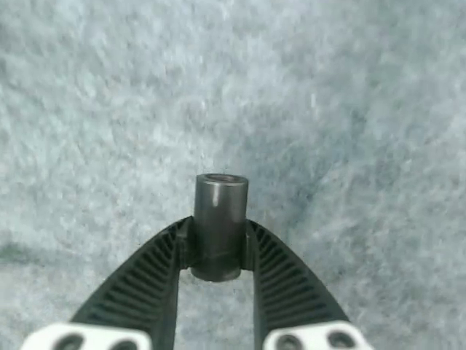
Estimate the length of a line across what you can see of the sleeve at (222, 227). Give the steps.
Physical size: about 1.8 cm
Opposite edges: (195, 227), (245, 228)
Apparent size = sqrt((245 - 195)^2 + (228 - 227)^2) = 50 px
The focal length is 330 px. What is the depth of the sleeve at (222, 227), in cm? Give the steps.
Depth = focal length * physical size / apparent size = 330 * 1.8 / 50 = 11.9 cm
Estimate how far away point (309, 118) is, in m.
0.144
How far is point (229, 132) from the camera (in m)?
0.143
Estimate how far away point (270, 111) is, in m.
0.143
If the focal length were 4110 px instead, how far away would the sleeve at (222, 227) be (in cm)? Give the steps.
Depth = focal length * physical size / apparent size = 4110 * 1.8 / 50 = 148.0 cm
